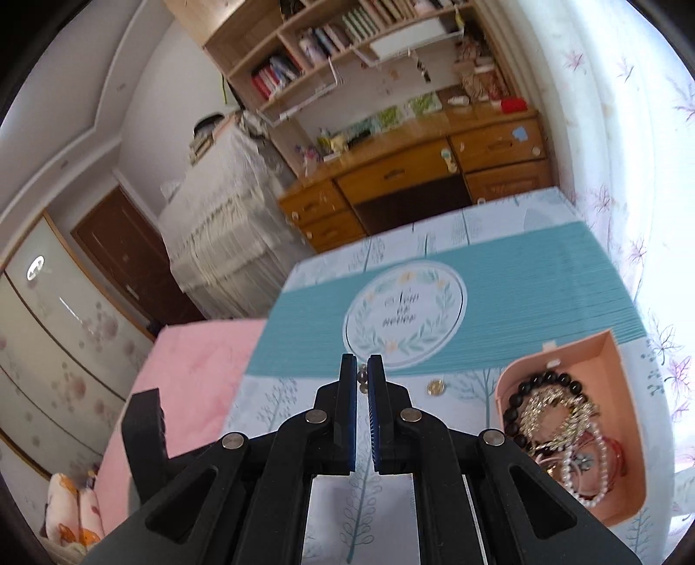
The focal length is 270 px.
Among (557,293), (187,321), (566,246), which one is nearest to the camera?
(557,293)

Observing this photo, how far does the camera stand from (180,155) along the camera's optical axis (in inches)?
65.30

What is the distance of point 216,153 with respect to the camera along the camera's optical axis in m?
1.205

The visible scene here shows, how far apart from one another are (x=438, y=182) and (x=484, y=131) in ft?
0.915

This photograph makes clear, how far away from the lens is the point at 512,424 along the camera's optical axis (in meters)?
0.203

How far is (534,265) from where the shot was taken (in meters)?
0.320

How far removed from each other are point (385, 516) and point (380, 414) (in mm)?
231

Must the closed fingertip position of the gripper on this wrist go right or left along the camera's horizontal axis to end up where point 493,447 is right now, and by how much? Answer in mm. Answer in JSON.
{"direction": "right", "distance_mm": 38}

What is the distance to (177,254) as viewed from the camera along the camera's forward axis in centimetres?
184.4

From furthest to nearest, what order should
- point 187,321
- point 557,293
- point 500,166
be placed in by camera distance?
1. point 187,321
2. point 500,166
3. point 557,293

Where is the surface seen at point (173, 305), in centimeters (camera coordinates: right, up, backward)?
(-223.7, -8.3, -264.2)

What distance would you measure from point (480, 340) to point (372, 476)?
0.204 metres

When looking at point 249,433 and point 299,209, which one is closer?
point 249,433

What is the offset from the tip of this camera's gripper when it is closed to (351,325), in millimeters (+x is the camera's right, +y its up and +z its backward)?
(-14, -7, -310)

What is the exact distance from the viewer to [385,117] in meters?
1.213

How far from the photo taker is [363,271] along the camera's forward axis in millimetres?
525

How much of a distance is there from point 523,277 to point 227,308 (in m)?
2.049

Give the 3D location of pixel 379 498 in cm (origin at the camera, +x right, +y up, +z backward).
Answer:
(2.2, -21.4, -22.6)

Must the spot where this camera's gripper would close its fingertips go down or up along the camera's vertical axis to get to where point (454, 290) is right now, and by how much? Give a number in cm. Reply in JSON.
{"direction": "up", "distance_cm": 4.9}

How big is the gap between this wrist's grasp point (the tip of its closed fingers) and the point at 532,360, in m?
0.180

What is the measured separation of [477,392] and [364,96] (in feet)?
4.926

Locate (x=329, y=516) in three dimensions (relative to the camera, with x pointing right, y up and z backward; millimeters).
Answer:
(-34, -252, -231)

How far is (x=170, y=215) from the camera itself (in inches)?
67.23

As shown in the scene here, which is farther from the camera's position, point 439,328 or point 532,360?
point 439,328

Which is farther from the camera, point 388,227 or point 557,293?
point 388,227

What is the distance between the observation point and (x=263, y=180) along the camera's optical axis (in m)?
1.254

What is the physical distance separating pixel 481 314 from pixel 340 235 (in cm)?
102.6
